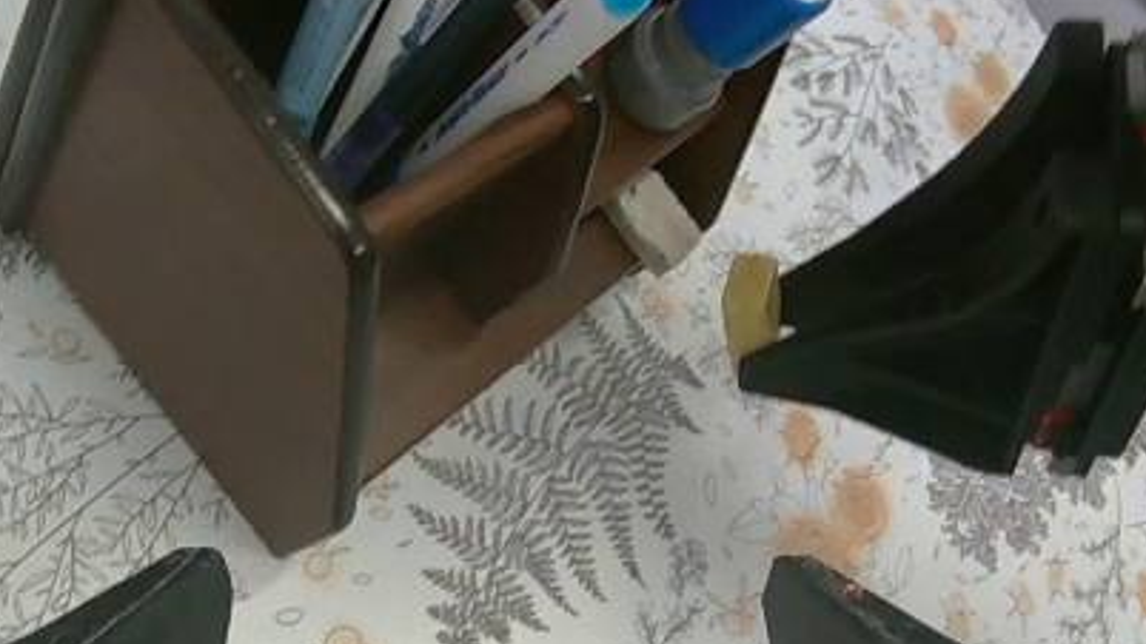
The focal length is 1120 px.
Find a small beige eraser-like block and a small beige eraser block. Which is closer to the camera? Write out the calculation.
Small beige eraser-like block: at (751, 289), depth ~ 32.5 cm
Small beige eraser block: at (645, 212), depth ~ 36.2 cm
Depths: 32.5 < 36.2
Answer: small beige eraser-like block
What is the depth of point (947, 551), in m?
0.472
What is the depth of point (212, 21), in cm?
21.2
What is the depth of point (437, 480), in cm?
36.3
